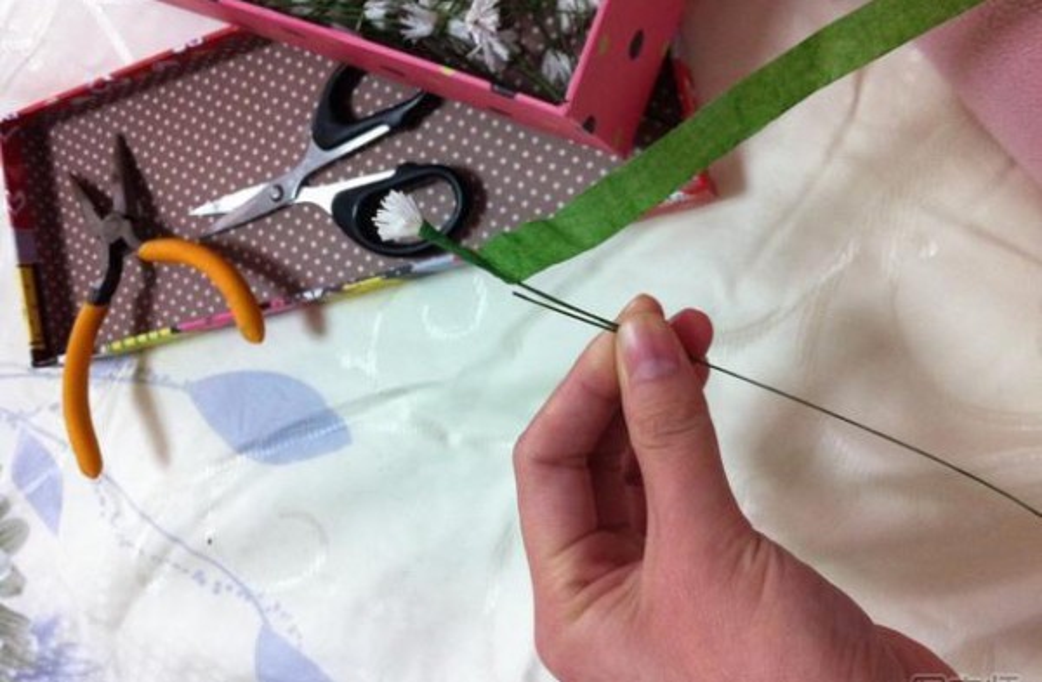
7.1 cm of clearance, enough for the black scissor handle seen at (x=374, y=195)? Return a boolean. -> True
I want to know how far the black scissor handle seen at (x=374, y=195) is from the camera. Tell me briefly. -> About 58.7 cm.
